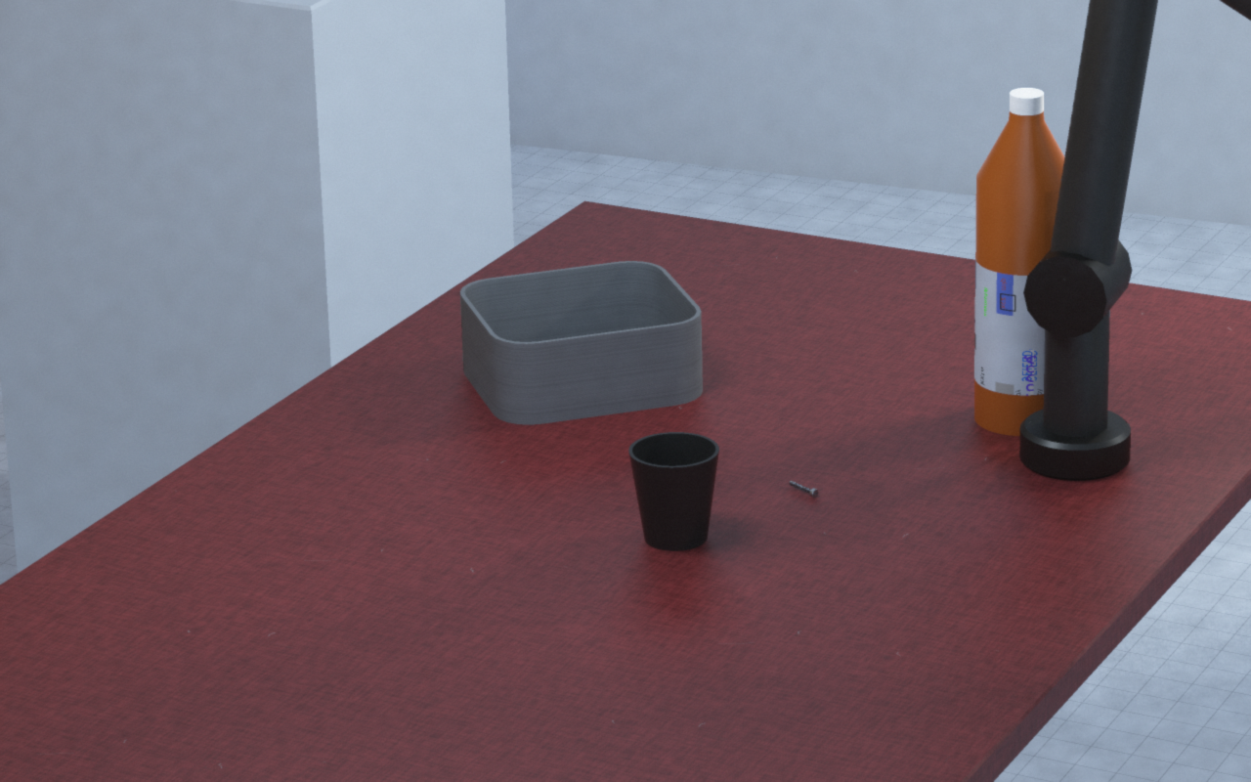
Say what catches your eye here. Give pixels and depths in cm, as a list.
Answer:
- bottle (1009, 260): 362.7 cm

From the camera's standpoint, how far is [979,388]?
3.699 meters

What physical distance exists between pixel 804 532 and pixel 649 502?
0.471 ft

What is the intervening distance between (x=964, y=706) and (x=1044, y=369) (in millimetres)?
498

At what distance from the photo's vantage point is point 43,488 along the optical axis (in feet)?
16.840

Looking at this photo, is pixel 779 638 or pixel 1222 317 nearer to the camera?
pixel 779 638

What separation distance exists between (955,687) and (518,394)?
66.6cm

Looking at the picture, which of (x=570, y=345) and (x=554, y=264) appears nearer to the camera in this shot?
(x=570, y=345)

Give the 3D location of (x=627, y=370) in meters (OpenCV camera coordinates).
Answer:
(0.002, -0.018, 3.748)

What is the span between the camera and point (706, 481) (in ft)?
11.324

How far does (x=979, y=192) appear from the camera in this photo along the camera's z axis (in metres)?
3.631

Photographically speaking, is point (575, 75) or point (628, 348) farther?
point (575, 75)

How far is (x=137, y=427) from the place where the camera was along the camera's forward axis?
5027 mm

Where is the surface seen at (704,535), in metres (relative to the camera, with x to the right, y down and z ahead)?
(0.067, 0.123, 3.481)

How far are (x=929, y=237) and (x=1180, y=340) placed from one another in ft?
8.629

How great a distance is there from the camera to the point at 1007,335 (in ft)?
11.989

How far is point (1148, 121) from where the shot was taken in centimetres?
653.0

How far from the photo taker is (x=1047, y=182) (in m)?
3.603
